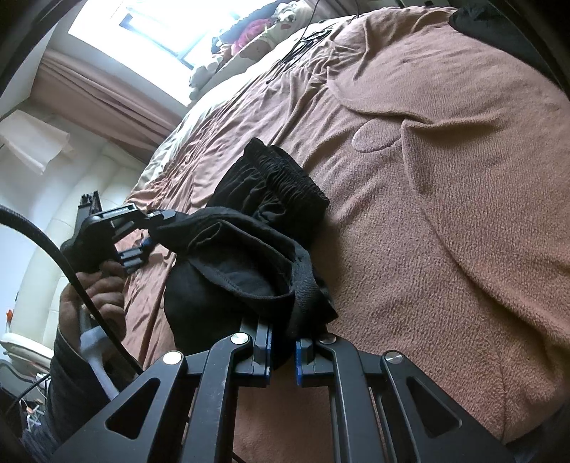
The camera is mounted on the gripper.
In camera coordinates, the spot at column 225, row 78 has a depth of 1.162 metres.
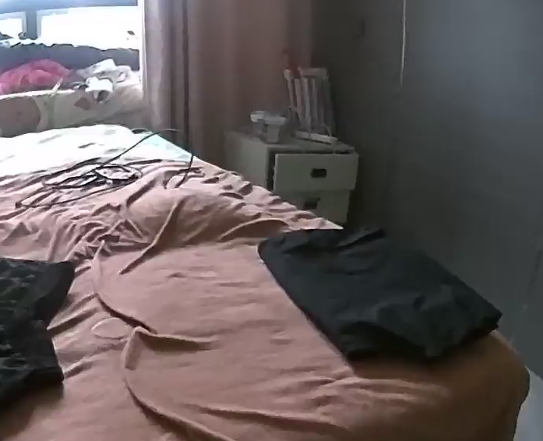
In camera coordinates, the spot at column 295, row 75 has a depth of 2.011 metres.
